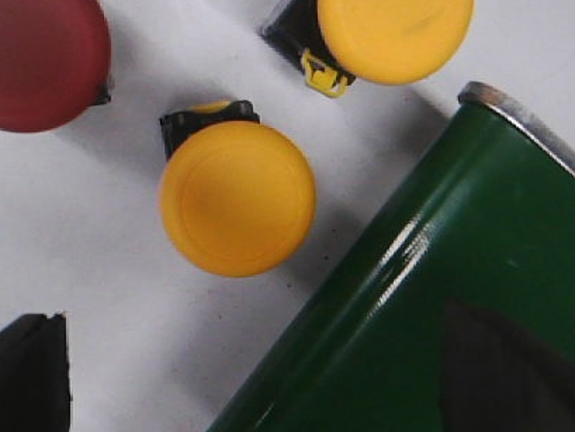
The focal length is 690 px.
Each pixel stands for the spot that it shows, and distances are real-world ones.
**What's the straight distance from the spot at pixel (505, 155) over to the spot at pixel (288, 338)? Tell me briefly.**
Somewhere around 7.6 centimetres.

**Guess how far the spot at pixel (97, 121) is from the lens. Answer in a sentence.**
Its depth is about 22.8 centimetres.

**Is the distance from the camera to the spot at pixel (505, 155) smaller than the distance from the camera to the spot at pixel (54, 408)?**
No

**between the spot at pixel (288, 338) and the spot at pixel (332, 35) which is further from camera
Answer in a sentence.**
It's the spot at pixel (288, 338).

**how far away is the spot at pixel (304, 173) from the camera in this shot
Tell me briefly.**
About 16.9 centimetres from the camera.

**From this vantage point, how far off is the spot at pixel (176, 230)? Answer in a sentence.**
That's 16.6 centimetres.

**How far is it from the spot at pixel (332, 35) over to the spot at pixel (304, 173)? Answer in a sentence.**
It's about 3.4 centimetres.

